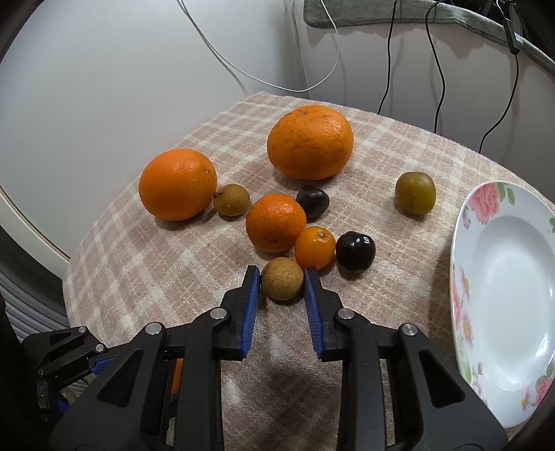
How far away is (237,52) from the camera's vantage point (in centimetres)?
29.9

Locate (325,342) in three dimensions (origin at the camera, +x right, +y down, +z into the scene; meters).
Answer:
(0.017, 0.045, 0.067)

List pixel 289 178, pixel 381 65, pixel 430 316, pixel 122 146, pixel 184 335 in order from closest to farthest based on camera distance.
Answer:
pixel 184 335 < pixel 430 316 < pixel 289 178 < pixel 122 146 < pixel 381 65

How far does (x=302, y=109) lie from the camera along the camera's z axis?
0.162 meters

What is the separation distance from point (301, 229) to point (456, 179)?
6.33 inches

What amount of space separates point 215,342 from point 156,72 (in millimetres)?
341

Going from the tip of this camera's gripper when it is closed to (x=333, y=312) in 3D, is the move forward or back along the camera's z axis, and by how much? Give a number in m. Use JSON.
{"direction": "back", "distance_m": 0.049}

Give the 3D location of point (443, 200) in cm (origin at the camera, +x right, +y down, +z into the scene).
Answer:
(13.7, -1.6, 14.0)

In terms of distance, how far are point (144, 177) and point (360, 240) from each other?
175mm

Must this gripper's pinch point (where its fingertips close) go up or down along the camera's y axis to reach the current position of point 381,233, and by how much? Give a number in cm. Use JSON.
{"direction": "up", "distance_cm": 2.7}

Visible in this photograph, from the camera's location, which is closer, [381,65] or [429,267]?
[429,267]

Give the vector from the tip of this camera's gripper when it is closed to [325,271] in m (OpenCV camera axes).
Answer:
(0.028, -0.004, 0.001)

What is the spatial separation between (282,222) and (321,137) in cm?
7.0

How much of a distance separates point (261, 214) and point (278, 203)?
0.012 m

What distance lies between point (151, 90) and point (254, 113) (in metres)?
0.166

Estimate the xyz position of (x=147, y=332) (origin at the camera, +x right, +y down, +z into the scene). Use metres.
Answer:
(-0.049, 0.042, 0.060)

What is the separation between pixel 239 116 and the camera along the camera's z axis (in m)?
0.304

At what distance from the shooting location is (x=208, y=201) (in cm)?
17.4

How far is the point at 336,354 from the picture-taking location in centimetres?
6.4

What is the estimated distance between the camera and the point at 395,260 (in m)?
0.122

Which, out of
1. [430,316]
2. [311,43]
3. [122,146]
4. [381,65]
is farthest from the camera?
[311,43]

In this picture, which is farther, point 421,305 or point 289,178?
point 289,178

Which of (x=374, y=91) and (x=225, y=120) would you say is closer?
(x=225, y=120)

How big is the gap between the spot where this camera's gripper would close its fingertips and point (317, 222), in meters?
0.050

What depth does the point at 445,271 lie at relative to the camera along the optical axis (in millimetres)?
107

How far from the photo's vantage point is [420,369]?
0.142 ft

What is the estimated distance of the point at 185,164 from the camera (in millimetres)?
153
